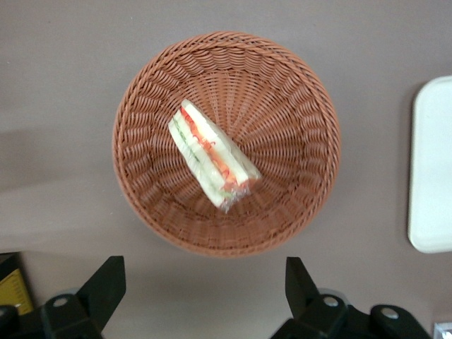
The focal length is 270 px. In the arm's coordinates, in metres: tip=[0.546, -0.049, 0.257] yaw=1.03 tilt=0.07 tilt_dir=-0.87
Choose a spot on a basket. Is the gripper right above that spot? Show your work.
Basket: pixel (256, 90)
Spot straight below the gripper: (218, 195)
Error right in the picture ≈ 0.048 m
Error up in the picture ≈ 0.112 m
Picture right, in the arm's axes = (cos(yaw), sin(yaw)) = (cos(1.03), sin(1.03)) = (0.515, 0.857)
Picture up, in the arm's axes = (-sin(yaw), cos(yaw)) = (-0.857, 0.515)
Move = error right · picture right + error up · picture up = 0.048 · (0.515, 0.857) + 0.112 · (-0.857, 0.515) = (-0.071, 0.099) m
Target = tip + move = (0.546, -0.049) + (-0.071, 0.099) = (0.475, 0.050) m
Length of the move = √((-0.071)² + 0.099²) = 0.122 m
Lined up (within 0.02 m)? 0.122 ≥ 0.02, so no
